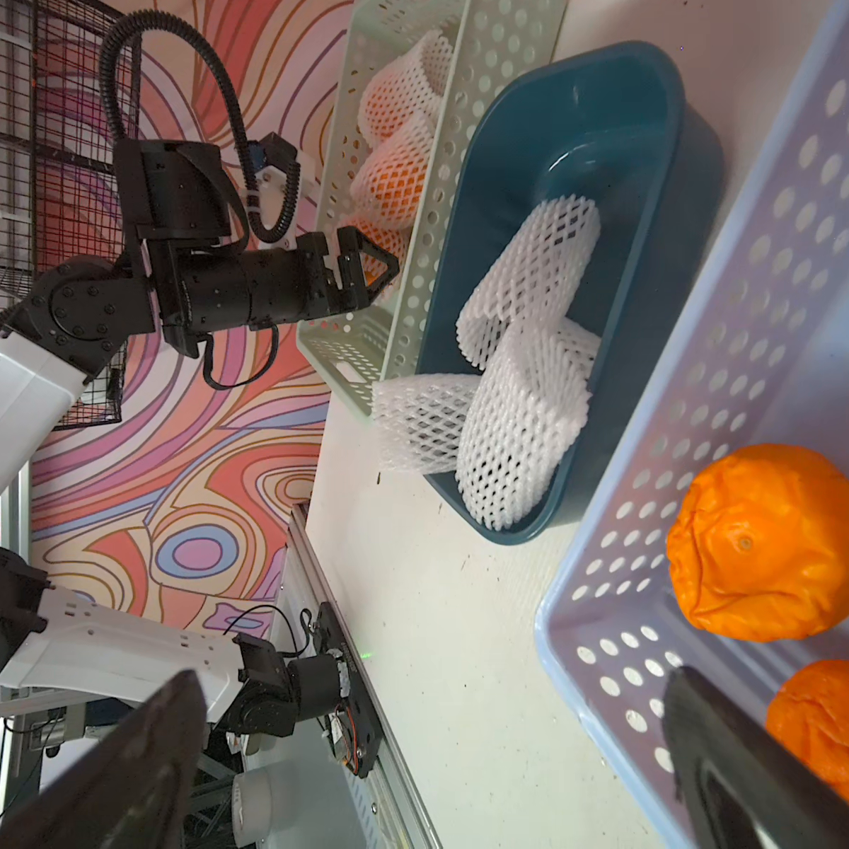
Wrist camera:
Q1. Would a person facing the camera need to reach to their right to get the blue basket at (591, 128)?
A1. no

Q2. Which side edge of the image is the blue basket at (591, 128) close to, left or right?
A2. right

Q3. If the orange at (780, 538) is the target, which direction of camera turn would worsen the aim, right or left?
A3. left

